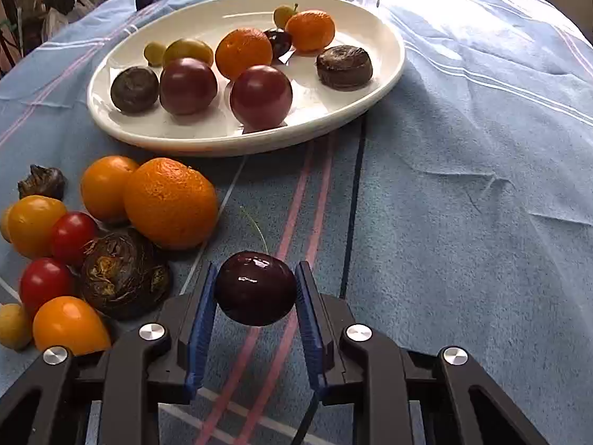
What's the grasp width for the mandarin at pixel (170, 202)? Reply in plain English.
The mandarin at pixel (170, 202) is roughly 4.7 cm across.
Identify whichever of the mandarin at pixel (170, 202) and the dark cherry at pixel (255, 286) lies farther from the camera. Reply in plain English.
In terms of distance to the camera, between the mandarin at pixel (170, 202) and the dark cherry at pixel (255, 286) the larger belongs to the mandarin.
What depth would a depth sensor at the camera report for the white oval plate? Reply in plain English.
The white oval plate lies at roughly 16.2 cm from the camera.
